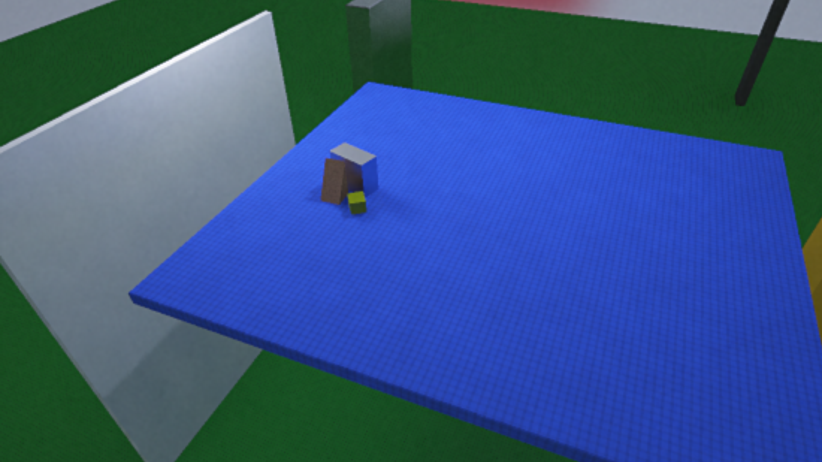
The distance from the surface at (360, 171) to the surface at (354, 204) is 3 inches.
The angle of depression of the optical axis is 39°.
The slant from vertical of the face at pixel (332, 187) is 28°.
